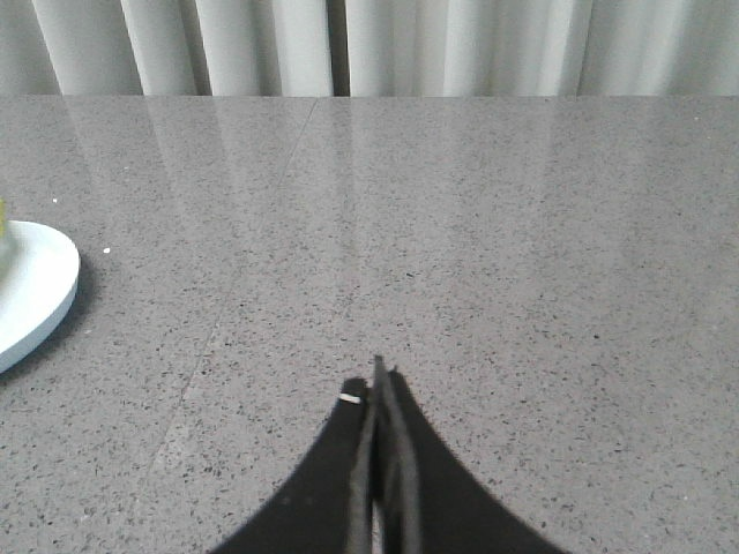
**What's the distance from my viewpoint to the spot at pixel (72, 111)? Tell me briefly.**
Measured from the camera, the spot at pixel (72, 111) is 68.5 centimetres away.

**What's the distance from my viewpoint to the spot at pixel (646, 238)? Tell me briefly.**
Measured from the camera, the spot at pixel (646, 238) is 43.2 centimetres away.

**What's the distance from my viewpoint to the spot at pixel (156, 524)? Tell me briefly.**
Measured from the camera, the spot at pixel (156, 524) is 25.8 centimetres away.

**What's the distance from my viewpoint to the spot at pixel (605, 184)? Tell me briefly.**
Measured from the camera, the spot at pixel (605, 184) is 50.1 centimetres away.

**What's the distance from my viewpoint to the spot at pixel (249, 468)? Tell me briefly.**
Measured from the camera, the spot at pixel (249, 468) is 28.0 centimetres away.

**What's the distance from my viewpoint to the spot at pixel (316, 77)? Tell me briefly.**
Measured from the camera, the spot at pixel (316, 77) is 69.7 centimetres away.

